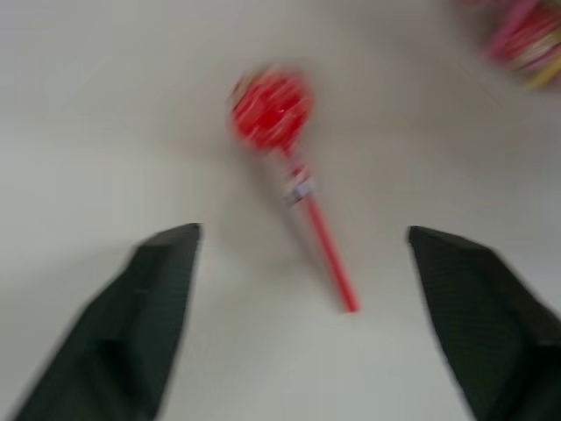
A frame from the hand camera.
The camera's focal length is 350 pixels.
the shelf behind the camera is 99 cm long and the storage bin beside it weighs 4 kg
**Report the point-to-point distance between the red-stick lollipop at [294, 180] and the point at [516, 23]. Give it in m.**
About 0.120m

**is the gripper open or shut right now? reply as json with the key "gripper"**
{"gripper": "open"}

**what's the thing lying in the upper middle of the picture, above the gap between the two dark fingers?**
it's a red lollipop with a red stick.

**Are the camera and the point at [183, 311] more than 0.036m apart? Yes or no?**
Yes

**I'd like the distance from the camera to the red-stick lollipop at [294, 180]. Give it in m.**
About 0.125m

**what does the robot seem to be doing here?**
picking up a lollipop

**How far does the point at [316, 273] lie from the point of view of this shot? Give it in m.**
About 0.121m

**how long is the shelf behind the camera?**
99 cm

